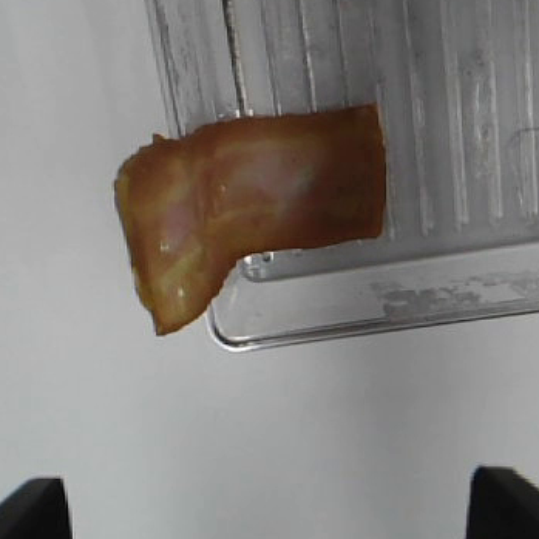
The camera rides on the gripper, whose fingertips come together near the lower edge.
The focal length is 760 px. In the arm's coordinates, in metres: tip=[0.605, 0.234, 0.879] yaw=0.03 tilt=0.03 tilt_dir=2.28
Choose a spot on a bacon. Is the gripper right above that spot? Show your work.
Bacon: at (226, 193)
Spot straight below the gripper: (265, 278)
Gap right in the image ≈ -0.012 m
Gap up in the image ≈ 0.030 m
Image right, in the arm's axes = (cos(yaw), sin(yaw)) = (cos(0.03), sin(0.03)) = (1.000, 0.030)
Image up, in the arm's axes = (-sin(yaw), cos(yaw)) = (-0.030, 1.000)
Move = gap right × image right + gap up × image up = -0.012 × (1.000, 0.030) + 0.030 × (-0.030, 1.000) = (-0.013, 0.030) m
Target = tip + move = (0.605, 0.234) + (-0.013, 0.030) = (0.592, 0.264) m
Length of the move = √((-0.013)² + 0.030²) = 0.033 m
Lined up (within 0.02 m)? 0.033 ≥ 0.02, so no
